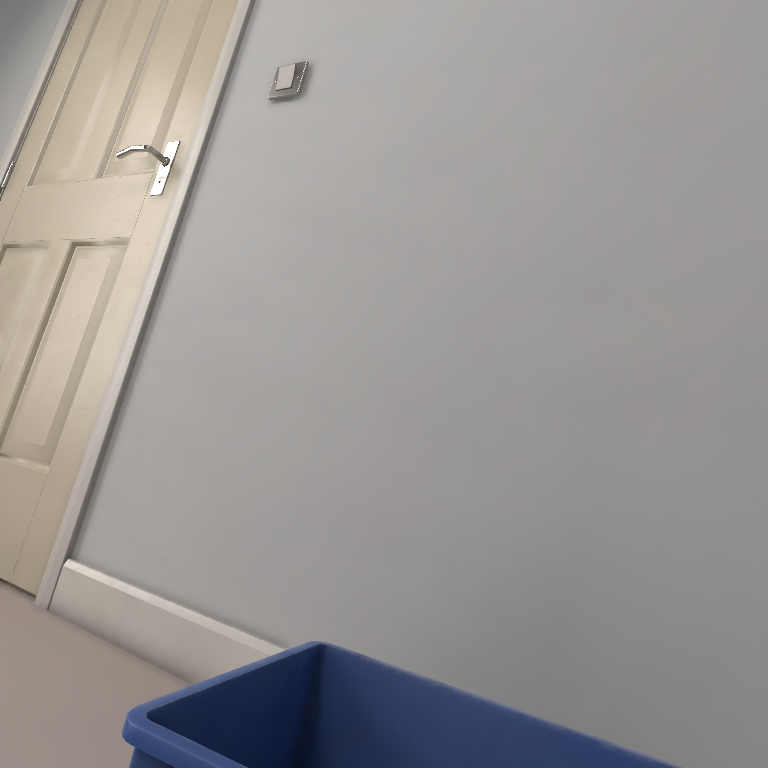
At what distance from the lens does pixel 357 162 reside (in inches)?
40.89

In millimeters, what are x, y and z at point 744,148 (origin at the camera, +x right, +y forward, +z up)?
(497, 735, 325)

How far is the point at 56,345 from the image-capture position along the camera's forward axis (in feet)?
4.269

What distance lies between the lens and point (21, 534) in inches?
45.39

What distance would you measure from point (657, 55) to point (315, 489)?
2.860 ft

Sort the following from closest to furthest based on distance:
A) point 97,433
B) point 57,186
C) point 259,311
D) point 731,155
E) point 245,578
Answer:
point 731,155 → point 245,578 → point 259,311 → point 97,433 → point 57,186

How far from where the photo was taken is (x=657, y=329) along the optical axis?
0.717 m

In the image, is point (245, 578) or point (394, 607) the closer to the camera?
point (394, 607)

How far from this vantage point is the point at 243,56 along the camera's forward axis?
1300 millimetres

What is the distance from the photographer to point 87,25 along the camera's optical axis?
1.719 m

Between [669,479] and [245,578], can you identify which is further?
[245,578]

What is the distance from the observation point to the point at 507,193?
2.872ft

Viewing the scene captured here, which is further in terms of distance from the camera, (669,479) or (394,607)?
(394,607)

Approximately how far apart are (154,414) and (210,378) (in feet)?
0.492

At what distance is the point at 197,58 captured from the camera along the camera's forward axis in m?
1.389

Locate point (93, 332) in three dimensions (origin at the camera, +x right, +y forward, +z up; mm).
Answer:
(-688, 1263, 122)

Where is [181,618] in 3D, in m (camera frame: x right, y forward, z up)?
(-0.340, 0.895, -0.394)

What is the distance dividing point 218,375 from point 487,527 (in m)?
0.592

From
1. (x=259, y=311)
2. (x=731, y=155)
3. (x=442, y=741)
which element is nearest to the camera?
(x=442, y=741)

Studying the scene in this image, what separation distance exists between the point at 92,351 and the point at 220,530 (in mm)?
590

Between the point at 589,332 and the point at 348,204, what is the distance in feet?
1.706

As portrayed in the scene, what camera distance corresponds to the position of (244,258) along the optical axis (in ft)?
3.600

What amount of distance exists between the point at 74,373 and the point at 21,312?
0.345 metres
